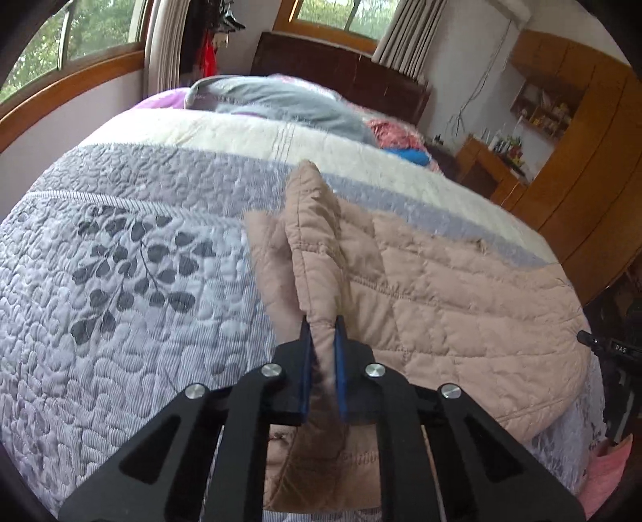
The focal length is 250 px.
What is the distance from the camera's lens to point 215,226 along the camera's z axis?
0.806 feet

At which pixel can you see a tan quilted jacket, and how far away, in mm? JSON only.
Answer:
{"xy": [462, 305], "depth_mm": 223}

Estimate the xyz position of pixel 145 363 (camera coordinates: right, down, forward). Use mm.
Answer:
(-137, 76, 142)

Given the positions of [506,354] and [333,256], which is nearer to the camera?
[333,256]

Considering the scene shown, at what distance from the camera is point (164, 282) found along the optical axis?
0.19m

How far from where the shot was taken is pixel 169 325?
0.17 m

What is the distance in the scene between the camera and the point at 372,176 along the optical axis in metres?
0.43

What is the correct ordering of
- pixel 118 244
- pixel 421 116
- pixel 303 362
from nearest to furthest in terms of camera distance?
pixel 303 362, pixel 118 244, pixel 421 116

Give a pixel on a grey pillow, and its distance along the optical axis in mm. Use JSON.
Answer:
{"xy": [281, 100], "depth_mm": 672}

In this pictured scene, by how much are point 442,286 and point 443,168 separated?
257.0 cm

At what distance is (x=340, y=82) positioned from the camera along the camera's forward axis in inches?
74.32

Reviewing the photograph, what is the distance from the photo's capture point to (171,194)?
0.836 feet

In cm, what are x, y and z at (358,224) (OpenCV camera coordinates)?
(3.6, -3.9, 24.0)

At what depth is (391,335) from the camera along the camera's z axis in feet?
0.58

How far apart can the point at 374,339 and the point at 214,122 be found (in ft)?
1.68

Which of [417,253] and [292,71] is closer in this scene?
[417,253]

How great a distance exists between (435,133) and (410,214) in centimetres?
259.0

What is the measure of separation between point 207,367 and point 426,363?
0.17m

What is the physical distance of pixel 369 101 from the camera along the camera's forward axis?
6.630ft

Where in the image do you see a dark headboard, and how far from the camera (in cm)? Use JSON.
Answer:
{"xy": [341, 68], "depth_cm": 178.6}
